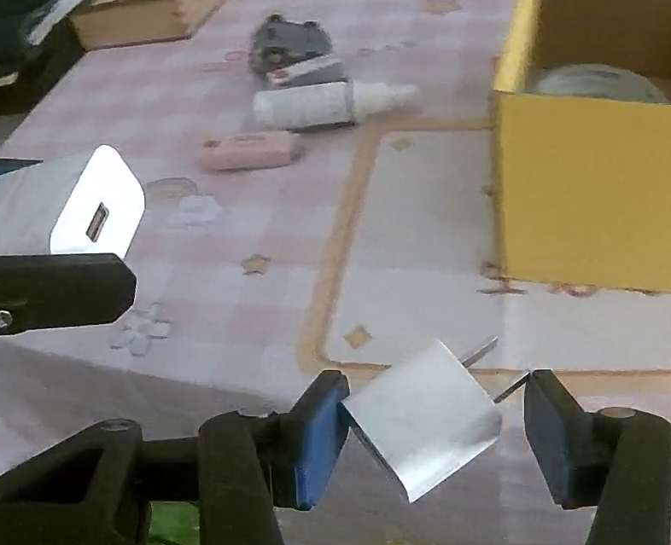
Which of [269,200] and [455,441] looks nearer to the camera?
[455,441]

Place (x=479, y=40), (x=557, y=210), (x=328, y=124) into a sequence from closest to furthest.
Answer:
1. (x=557, y=210)
2. (x=328, y=124)
3. (x=479, y=40)

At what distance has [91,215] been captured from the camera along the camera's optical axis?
0.538ft

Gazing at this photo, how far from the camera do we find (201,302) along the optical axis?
0.366 meters

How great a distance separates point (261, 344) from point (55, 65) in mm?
474

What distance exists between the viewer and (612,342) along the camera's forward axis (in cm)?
29.0

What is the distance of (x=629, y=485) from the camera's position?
71 millimetres

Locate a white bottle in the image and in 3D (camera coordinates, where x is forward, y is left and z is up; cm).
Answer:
(327,105), at (42.7, 0.7, 11.4)

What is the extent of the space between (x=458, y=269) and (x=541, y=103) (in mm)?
124

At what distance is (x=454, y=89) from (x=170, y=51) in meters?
0.300

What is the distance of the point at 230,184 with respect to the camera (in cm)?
43.1

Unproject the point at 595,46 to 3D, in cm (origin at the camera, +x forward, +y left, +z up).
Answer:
(41.7, -18.7, 16.5)

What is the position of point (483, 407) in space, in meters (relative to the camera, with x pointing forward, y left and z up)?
(0.129, -0.030, -0.028)

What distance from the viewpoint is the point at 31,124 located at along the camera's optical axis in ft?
1.839

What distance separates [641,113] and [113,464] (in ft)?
0.741

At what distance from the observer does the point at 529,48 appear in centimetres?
31.5

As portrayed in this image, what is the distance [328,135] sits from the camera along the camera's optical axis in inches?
17.53

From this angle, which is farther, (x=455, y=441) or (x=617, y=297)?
(x=617, y=297)
